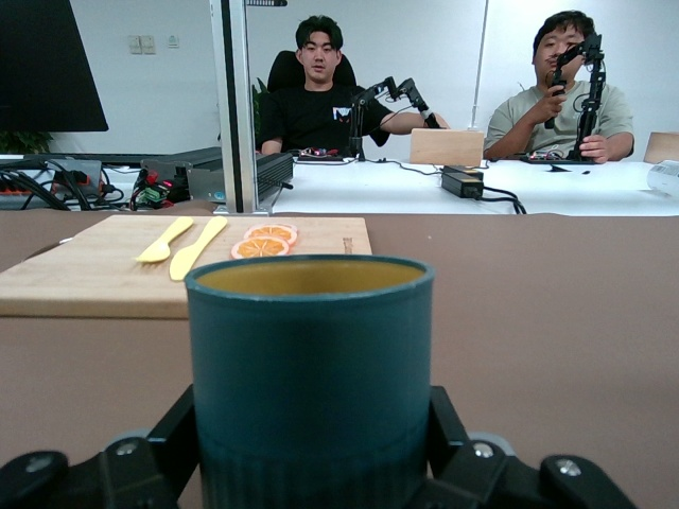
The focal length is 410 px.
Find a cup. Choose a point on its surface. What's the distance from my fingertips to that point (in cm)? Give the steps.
Where the fingertips would meet: pixel (317, 414), depth: about 16.4 cm
Cup: pixel (309, 361), depth: about 9.6 cm
Ahead = object depth - fingertip depth = 9.6 - 16.4 = -6.8 cm
Right of the fingertips: about 0.2 cm
Down from the fingertips: about -3.8 cm
Total distance = sqrt(ahead^2 + right^2 + down^2) = sqrt((-6.8)^2 + 0.2^2 + (-3.8)^2) = 7.8 cm
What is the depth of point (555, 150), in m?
1.36
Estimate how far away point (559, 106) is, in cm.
126.1
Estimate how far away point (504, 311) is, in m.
0.33
